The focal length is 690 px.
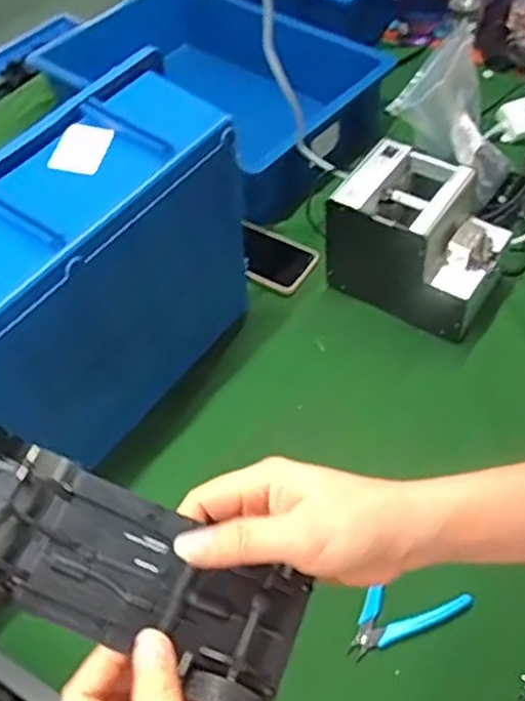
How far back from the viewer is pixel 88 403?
25.72 inches

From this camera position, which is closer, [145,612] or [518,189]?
[145,612]

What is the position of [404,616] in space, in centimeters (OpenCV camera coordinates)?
(12.8, 24.0, 60.5)

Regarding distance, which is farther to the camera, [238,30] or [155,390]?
[238,30]

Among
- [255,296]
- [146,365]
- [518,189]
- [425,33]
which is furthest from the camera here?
[425,33]

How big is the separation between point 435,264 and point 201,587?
53.6cm

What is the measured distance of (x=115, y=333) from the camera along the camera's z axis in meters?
0.651

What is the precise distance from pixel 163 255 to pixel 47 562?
1.300ft

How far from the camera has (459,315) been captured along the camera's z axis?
0.769 m

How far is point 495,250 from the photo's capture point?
2.552 feet

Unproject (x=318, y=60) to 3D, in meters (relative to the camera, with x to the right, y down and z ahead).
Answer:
(0.086, -0.442, 1.068)

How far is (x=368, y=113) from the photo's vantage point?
1037mm

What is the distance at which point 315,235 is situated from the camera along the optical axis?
911 mm

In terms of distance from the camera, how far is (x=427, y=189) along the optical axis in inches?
32.56

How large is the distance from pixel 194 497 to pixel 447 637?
1.200ft

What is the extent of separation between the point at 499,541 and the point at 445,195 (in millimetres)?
506

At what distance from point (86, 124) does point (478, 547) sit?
0.477m

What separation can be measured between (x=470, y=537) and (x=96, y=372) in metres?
0.410

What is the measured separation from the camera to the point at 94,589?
1.054 feet

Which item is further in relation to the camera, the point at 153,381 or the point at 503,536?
the point at 153,381

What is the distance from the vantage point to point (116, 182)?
1.863ft

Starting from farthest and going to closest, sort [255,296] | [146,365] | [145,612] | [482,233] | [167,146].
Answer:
[255,296]
[482,233]
[146,365]
[167,146]
[145,612]

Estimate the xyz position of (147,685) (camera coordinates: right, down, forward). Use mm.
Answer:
(-50, 146, 298)
